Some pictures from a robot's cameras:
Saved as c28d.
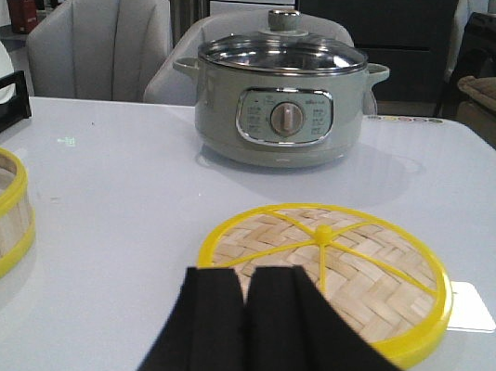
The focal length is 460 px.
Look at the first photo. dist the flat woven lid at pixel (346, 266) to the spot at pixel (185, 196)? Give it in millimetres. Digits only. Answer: 238
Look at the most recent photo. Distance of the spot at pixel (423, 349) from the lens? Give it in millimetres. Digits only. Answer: 331
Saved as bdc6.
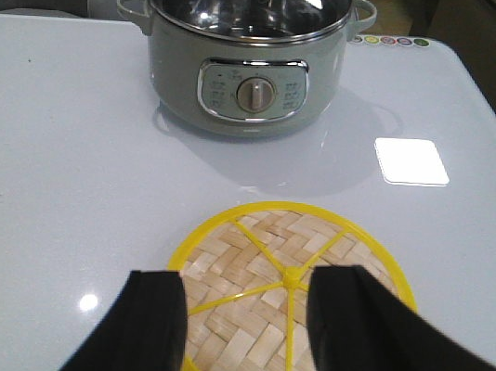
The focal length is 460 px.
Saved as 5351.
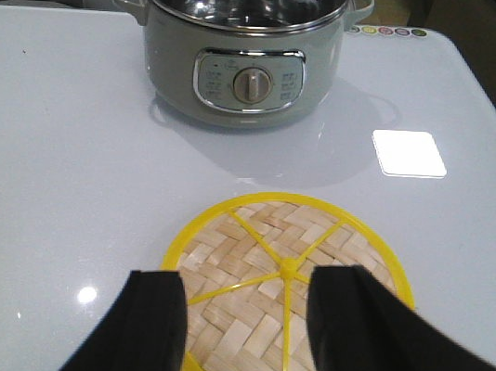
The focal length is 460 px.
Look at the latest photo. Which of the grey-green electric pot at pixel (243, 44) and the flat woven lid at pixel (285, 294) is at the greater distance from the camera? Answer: grey-green electric pot
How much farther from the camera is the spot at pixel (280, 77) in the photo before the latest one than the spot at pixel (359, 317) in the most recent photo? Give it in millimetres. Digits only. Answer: 383
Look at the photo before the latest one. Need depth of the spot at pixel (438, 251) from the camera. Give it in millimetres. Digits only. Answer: 468
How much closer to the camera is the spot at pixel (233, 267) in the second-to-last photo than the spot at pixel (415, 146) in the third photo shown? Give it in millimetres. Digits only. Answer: 172
